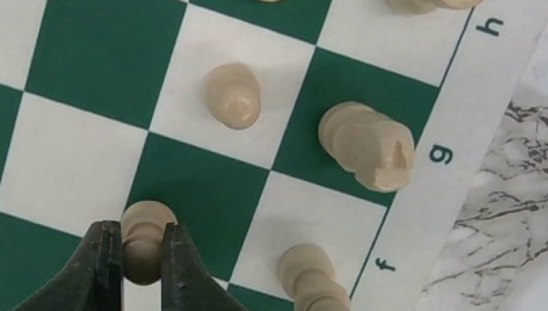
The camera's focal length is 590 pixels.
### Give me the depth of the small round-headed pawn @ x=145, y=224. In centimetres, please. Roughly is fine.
15 cm

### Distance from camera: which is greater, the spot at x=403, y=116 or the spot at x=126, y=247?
the spot at x=403, y=116

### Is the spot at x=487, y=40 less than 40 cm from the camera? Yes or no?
yes

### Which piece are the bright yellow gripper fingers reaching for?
The fingers are black, not yellow; they're at a pawn

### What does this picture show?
A gripper is at a cream-coloured chess piece on a green and white board, with other cream pieces nearby and a marbled surface beside the board.

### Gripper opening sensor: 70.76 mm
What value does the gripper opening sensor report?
70.76 mm

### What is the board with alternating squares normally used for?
Playing chess

